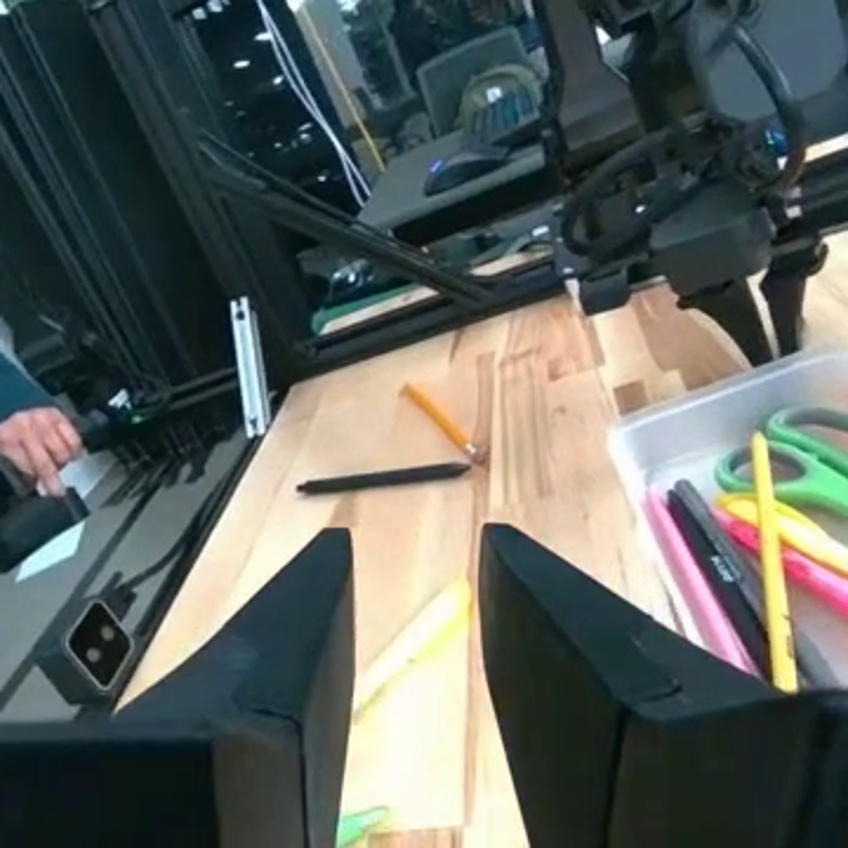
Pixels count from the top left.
Is the gripper to the left or right of the pink marker located at column 846, row 597 in the image? -> left
Which way must the scissors located at column 846, row 484 move, left or right in the image, to line up with the gripper? -> left
Is the gripper to the left or right of the yellow pencil located at column 773, row 573 in the image? -> left
